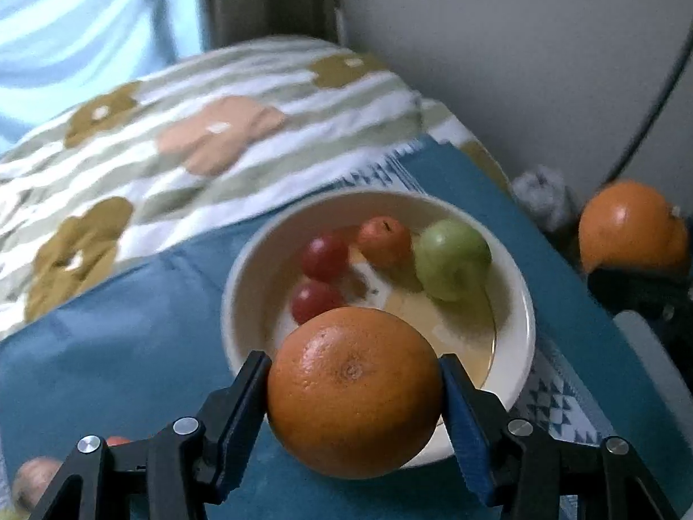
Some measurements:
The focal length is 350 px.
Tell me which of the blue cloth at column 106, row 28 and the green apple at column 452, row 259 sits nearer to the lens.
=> the green apple
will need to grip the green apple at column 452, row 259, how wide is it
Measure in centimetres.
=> 5 cm
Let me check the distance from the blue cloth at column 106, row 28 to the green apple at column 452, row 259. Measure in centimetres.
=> 147 cm
